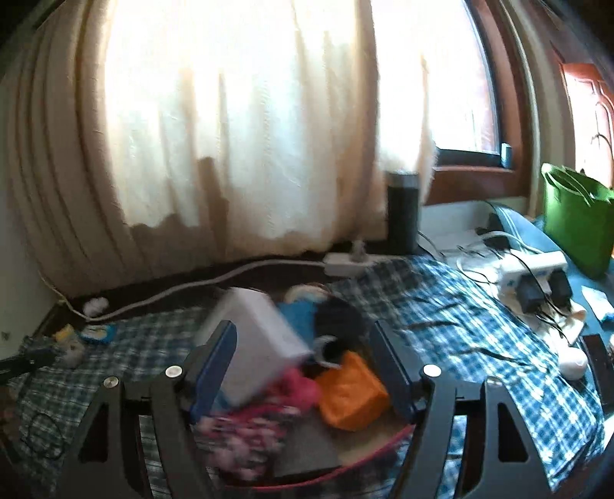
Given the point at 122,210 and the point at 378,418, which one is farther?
the point at 122,210

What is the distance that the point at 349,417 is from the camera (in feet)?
0.519

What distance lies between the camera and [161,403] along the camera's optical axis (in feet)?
0.174

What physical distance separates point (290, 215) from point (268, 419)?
14.51 inches

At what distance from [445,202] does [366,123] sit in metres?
0.425

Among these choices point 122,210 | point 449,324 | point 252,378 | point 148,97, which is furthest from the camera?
point 122,210

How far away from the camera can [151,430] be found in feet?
0.612

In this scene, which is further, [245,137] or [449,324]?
[245,137]

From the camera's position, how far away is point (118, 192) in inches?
16.15

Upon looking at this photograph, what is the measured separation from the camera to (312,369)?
19.9cm

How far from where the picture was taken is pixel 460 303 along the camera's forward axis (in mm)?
315

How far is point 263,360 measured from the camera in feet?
0.491

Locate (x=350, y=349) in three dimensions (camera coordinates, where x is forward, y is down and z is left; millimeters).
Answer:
(206, 82, -45)

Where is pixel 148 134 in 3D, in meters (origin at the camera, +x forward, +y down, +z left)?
(0.371, -0.275, 0.330)

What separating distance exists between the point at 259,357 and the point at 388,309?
253 mm

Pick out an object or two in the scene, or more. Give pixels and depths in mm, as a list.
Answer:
- dark tumbler (402, 211): 407 mm
- black sock (338, 323): 219 mm
- cream curtain (238, 126): 367 mm

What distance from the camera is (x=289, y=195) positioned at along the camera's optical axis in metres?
0.423

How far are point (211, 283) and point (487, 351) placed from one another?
0.528m
